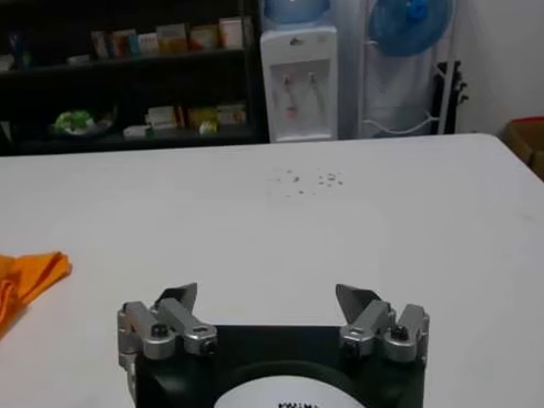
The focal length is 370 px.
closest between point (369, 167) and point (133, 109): point (369, 167)
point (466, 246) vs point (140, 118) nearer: point (466, 246)
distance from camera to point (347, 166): 62 cm
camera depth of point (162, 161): 72 cm
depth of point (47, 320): 38 cm
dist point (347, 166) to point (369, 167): 4 cm
